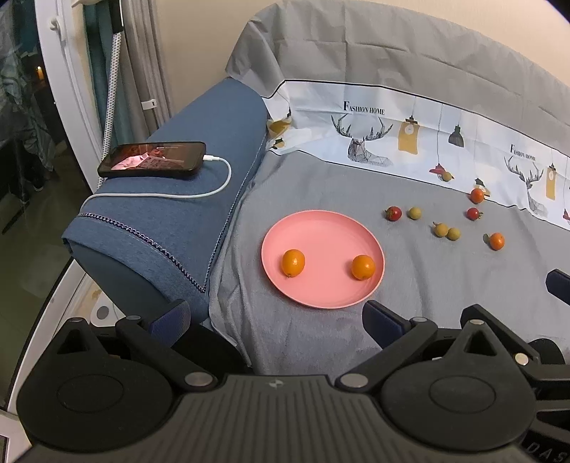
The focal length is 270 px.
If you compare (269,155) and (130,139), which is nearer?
(269,155)

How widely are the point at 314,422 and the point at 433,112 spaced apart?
846 mm

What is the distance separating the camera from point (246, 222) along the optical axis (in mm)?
463

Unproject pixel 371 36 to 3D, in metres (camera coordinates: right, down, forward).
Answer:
(0.257, -0.561, 0.541)

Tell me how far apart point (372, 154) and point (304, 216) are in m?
0.340

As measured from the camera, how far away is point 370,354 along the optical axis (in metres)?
0.324

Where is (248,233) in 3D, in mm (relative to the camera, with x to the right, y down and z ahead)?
(-51, -9, 447)

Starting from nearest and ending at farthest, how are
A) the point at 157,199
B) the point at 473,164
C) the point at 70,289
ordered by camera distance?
the point at 157,199, the point at 473,164, the point at 70,289

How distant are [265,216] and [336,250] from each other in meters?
0.142

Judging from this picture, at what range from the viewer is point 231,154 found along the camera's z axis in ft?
1.480

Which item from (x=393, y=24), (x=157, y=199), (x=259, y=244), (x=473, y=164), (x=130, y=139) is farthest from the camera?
(x=130, y=139)

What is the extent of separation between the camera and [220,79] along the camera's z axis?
88.0 centimetres

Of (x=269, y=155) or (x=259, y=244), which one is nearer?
(x=259, y=244)

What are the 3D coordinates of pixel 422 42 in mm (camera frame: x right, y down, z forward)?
(412, -558, 515)

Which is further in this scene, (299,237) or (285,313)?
(299,237)

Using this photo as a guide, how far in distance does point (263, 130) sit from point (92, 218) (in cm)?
48.8

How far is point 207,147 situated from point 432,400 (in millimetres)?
440

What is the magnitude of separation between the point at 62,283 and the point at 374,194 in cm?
114.1

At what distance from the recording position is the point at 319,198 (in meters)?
0.548

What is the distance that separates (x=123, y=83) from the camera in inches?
25.09

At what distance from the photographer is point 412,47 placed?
0.529 metres

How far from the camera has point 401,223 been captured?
504 millimetres

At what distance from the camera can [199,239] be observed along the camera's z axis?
1.137 ft
